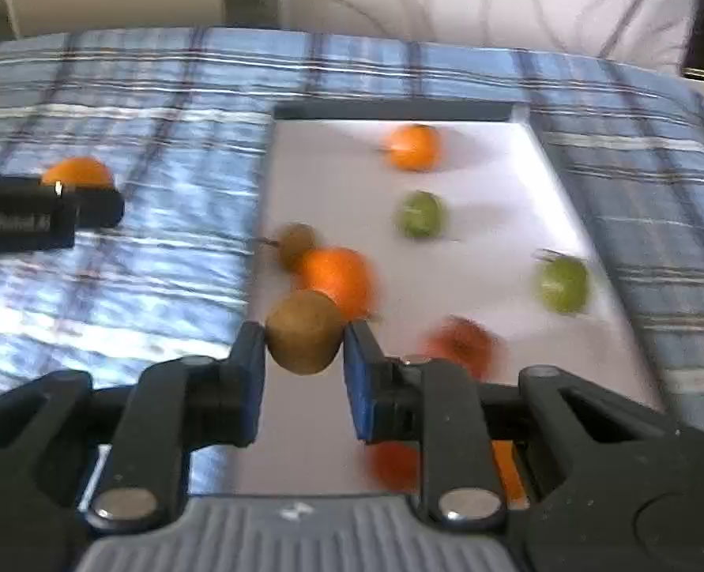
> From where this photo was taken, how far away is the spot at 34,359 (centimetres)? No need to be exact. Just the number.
27
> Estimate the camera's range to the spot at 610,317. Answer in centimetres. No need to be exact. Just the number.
26
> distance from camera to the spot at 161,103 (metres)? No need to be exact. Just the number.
0.44
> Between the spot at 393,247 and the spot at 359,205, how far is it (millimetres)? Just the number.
41
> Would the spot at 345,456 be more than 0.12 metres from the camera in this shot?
Yes.
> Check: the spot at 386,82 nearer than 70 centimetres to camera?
Yes.
